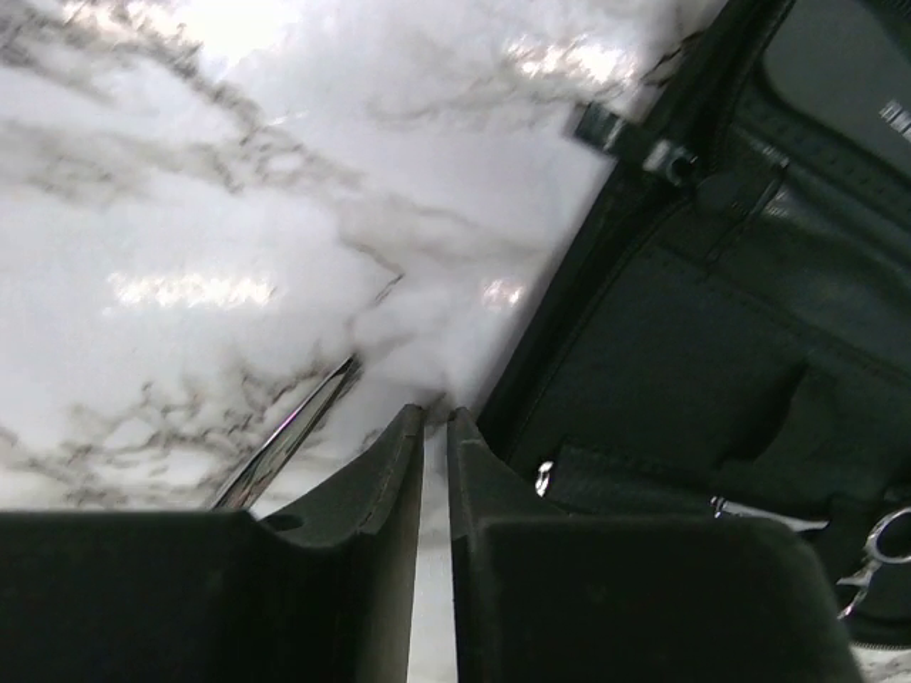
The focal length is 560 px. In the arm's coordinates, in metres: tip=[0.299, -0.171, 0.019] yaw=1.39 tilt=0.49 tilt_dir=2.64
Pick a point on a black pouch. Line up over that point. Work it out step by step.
Black pouch: at (713, 355)
Going straight down, the gripper lands at: (432, 408)
Gap right in the picture: about 0.073 m
Gap up in the picture: about 0.016 m
Picture right, in the arm's axes = (cos(yaw), sin(yaw)) = (cos(1.39), sin(1.39)) = (0.180, 0.984)
Picture up, in the arm's axes = (-sin(yaw), cos(yaw)) = (-0.984, 0.180)
Move = gap right * picture right + gap up * picture up = 0.073 * (0.180, 0.984) + 0.016 * (-0.984, 0.180) = (-0.003, 0.075) m
Target = tip + move = (0.299, -0.171) + (-0.003, 0.075) = (0.296, -0.096) m
Length of the move = sqrt((-0.003)^2 + 0.075^2) = 0.075 m
Lined up before the move (within 0.02 m)? 0.075 >= 0.02, so no
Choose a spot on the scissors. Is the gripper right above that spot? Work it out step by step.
Scissors: at (877, 558)
Going straight down, the gripper lands at: (432, 408)
Gap right in the picture: about 0.152 m
Gap up in the picture: about -0.067 m
Picture right, in the arm's axes = (cos(yaw), sin(yaw)) = (cos(1.39), sin(1.39)) = (0.180, 0.984)
Picture up, in the arm's axes = (-sin(yaw), cos(yaw)) = (-0.984, 0.180)
Move = gap right * picture right + gap up * picture up = 0.152 * (0.180, 0.984) + (-0.067) * (-0.984, 0.180) = (0.093, 0.138) m
Target = tip + move = (0.299, -0.171) + (0.093, 0.138) = (0.392, -0.033) m
Length of the move = sqrt(0.093^2 + 0.138^2) = 0.166 m
Lined up (within 0.02 m)? 0.166 >= 0.02, so no
